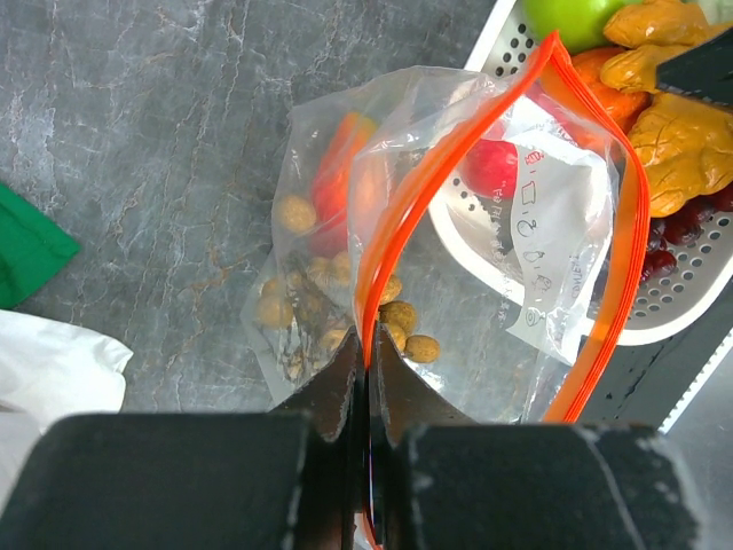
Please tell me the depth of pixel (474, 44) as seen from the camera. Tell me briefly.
About 13.6 inches.

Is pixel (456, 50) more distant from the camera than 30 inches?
Nope.

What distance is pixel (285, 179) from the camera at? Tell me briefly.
13.7 inches or so.

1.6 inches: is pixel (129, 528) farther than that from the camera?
Nope.

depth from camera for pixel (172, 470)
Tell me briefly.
1.2 inches, roughly.

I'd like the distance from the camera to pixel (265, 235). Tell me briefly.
13.9 inches from the camera.

